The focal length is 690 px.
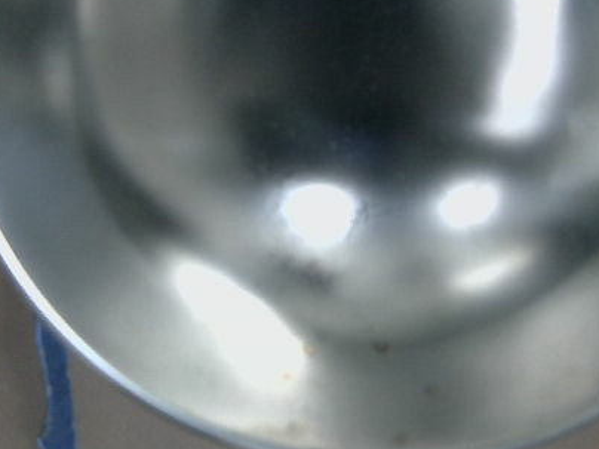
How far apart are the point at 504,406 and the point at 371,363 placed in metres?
0.021

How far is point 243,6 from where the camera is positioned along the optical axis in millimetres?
117

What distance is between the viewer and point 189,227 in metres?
0.117

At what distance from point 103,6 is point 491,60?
0.219 ft

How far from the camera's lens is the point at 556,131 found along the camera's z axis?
12.1 cm

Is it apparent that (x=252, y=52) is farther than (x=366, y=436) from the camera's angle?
Yes

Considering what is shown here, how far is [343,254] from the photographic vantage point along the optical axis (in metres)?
0.120

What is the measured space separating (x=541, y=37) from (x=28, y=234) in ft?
0.298

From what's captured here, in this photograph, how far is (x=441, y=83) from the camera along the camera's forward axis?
121 millimetres

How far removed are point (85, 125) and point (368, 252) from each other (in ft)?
0.173

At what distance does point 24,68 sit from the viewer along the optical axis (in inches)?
4.17

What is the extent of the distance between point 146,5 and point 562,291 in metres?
0.084

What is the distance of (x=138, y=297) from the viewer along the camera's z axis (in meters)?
0.108

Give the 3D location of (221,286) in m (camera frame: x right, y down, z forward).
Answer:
(-0.013, 0.010, 0.115)

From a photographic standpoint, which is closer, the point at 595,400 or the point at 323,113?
the point at 595,400

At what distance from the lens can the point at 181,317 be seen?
0.109 metres

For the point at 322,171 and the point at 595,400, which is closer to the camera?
the point at 595,400

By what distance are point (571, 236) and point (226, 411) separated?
0.065 m

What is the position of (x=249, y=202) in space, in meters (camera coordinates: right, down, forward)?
(-0.009, -0.004, 0.120)

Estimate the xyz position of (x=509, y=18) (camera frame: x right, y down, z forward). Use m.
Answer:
(0.036, -0.036, 0.119)

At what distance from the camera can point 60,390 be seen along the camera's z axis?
6.55 inches
